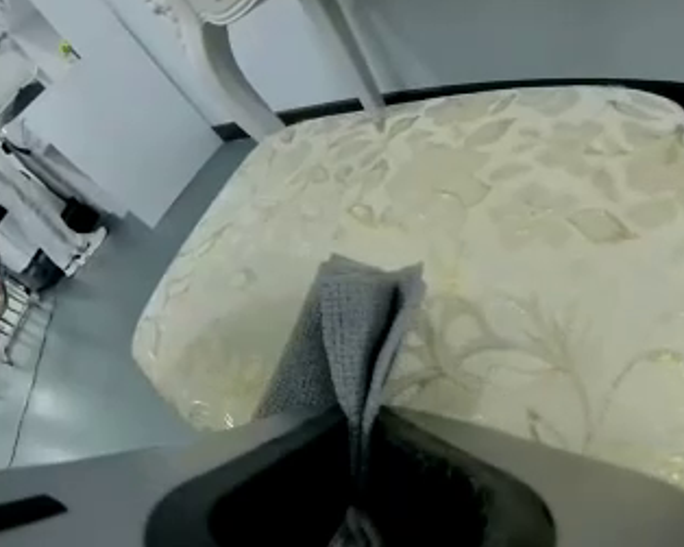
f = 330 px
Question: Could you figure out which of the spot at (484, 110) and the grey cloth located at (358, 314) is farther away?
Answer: spot at (484, 110)

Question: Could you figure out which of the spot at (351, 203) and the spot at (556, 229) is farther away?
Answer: spot at (351, 203)

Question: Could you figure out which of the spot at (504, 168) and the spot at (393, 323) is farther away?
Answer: spot at (504, 168)

